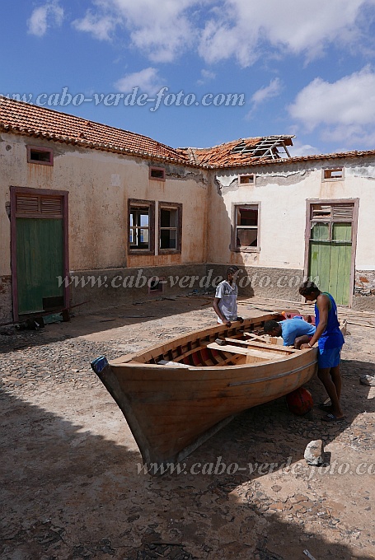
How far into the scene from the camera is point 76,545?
2.98 metres

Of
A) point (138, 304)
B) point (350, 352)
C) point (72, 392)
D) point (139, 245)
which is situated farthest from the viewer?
point (139, 245)

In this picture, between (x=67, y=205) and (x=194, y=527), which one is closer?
(x=194, y=527)

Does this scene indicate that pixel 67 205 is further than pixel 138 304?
No

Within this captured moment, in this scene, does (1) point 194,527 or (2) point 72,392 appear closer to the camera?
(1) point 194,527

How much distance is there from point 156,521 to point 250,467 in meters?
1.15

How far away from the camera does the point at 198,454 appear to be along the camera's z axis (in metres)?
4.22

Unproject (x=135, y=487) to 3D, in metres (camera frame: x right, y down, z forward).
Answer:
(-0.45, 1.79, 3.66)

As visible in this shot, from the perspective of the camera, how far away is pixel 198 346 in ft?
19.2

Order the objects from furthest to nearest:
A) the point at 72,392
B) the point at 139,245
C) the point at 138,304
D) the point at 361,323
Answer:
the point at 139,245, the point at 138,304, the point at 361,323, the point at 72,392

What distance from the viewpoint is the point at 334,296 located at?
12.8 m

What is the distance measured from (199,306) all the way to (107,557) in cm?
969

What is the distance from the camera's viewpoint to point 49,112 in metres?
12.4

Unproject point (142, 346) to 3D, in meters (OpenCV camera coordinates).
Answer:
(-0.84, 1.25, 8.02)

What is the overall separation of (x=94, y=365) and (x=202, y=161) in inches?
583

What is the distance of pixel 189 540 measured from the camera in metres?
3.04

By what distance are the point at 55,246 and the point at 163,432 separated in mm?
7655

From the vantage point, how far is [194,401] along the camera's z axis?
3904mm

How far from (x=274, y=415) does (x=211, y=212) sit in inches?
431

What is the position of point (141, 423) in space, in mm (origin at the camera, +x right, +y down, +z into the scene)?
(-405, 1262, 3732)

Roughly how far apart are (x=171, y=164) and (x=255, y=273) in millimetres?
4548

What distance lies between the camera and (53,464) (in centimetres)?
400

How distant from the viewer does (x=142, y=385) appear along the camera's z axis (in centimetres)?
360
